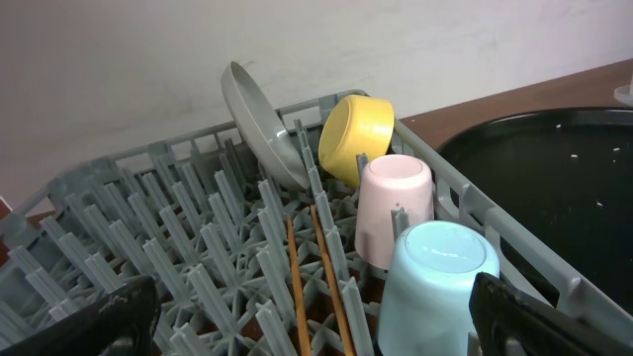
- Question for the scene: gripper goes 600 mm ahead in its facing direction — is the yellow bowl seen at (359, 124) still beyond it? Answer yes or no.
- No
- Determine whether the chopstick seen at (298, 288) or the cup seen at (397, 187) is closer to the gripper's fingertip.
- Between the chopstick seen at (298, 288) and the cup seen at (397, 187), the closer to the fingers is the cup.
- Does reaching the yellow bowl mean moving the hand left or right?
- The lateral correction needed for the yellow bowl is to the right.
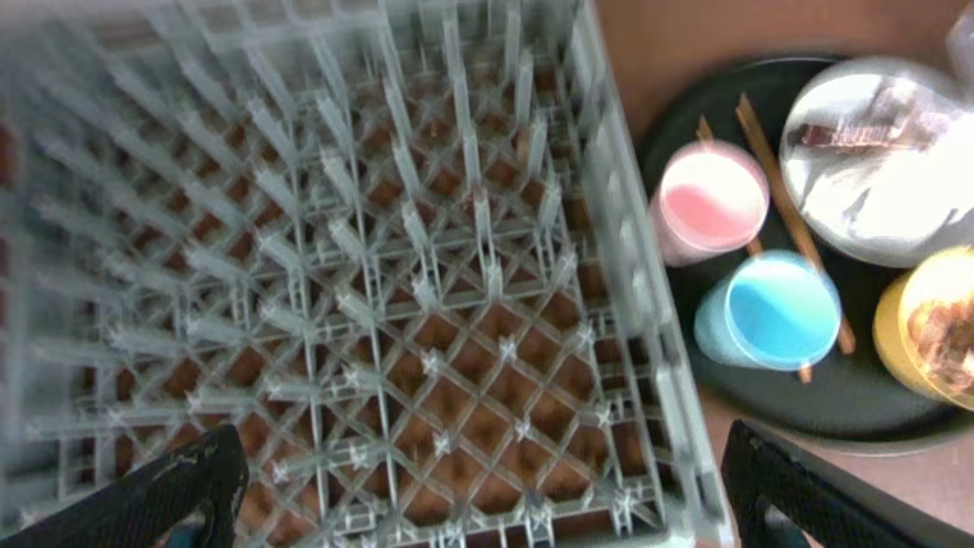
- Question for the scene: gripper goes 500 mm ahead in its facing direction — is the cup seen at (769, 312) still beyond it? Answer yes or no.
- No
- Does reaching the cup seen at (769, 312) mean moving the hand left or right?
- The lateral correction needed for the cup seen at (769, 312) is to the right.
